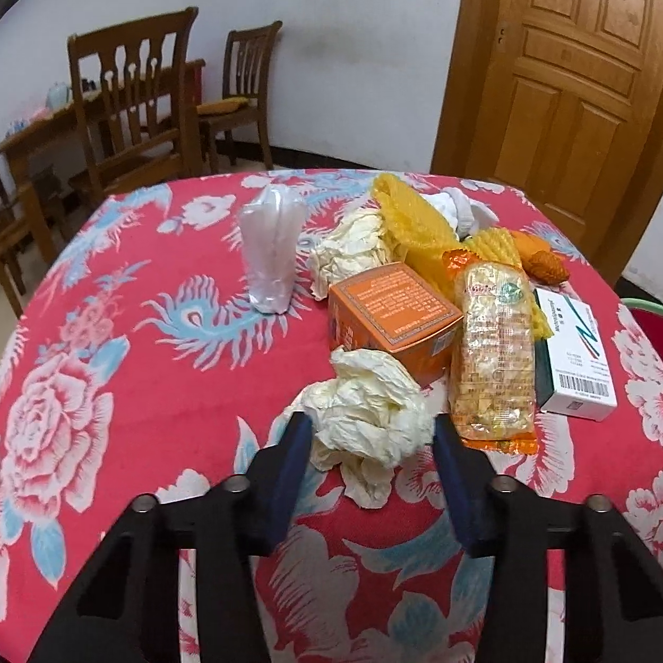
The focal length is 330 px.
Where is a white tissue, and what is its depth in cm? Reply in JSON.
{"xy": [371, 417], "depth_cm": 10.8}
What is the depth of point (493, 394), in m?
0.149
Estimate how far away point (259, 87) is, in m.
1.269
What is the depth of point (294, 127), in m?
1.513
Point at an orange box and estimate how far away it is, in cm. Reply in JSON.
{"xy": [386, 307], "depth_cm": 14.4}
